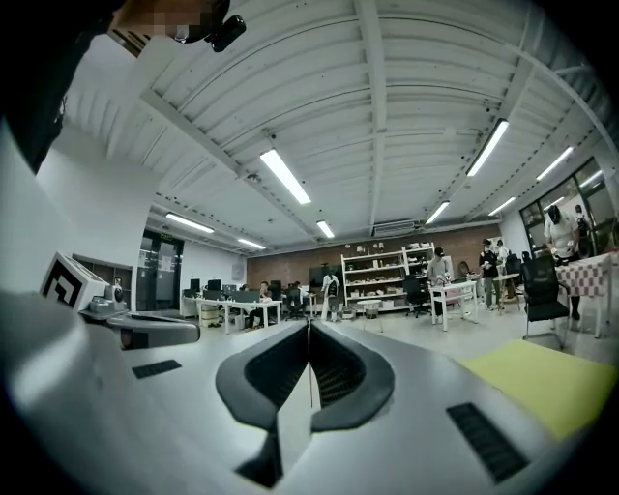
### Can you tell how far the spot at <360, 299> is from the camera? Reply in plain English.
The camera's distance to the spot at <360, 299> comes out to 4.23 m.

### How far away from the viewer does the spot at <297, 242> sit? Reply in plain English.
Measured from the camera, the spot at <297, 242> is 5.07 m away.

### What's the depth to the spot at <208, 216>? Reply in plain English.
The depth of the spot at <208, 216> is 3.18 m.

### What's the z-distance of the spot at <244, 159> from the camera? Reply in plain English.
The estimated depth of the spot at <244, 159> from the camera is 1.82 m.

